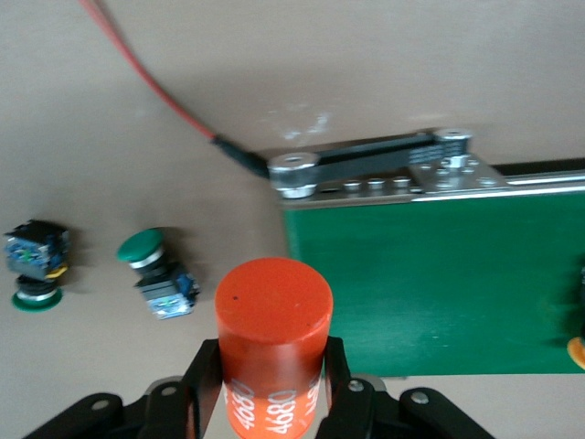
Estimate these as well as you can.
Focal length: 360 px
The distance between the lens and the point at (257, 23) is 8.9 inches.
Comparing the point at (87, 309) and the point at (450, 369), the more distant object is the point at (87, 309).
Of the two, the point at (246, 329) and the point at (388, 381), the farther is the point at (388, 381).
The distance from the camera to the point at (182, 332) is 14.5 inches.
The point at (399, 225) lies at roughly 8.3 inches from the camera.
